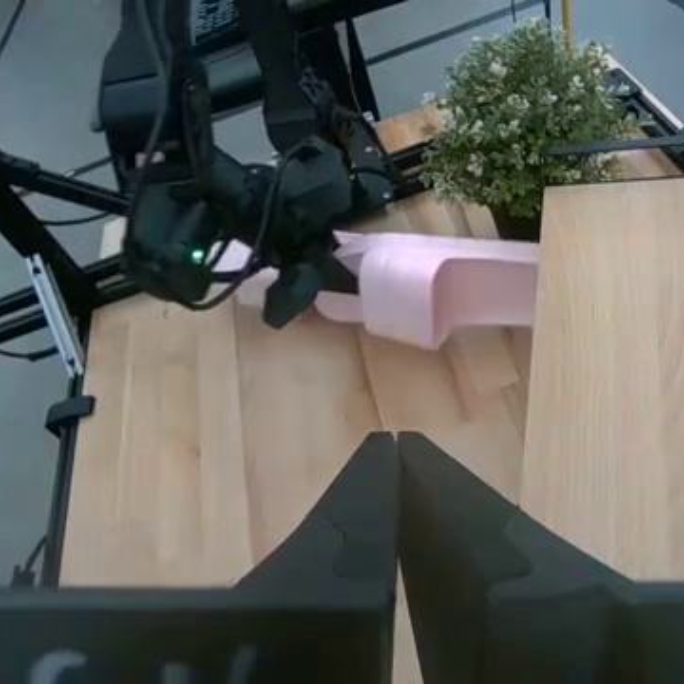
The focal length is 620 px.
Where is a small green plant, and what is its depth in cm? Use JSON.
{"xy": [527, 103], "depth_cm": 50.9}
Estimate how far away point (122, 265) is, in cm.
46.5
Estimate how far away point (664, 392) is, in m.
0.368
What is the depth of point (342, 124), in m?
0.707
